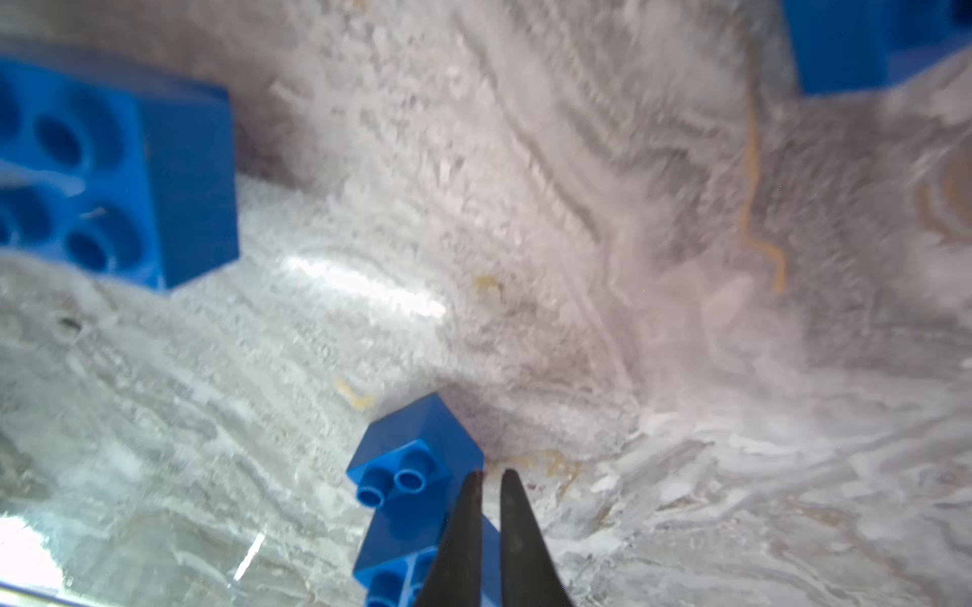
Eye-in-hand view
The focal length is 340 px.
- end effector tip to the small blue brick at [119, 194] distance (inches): 4
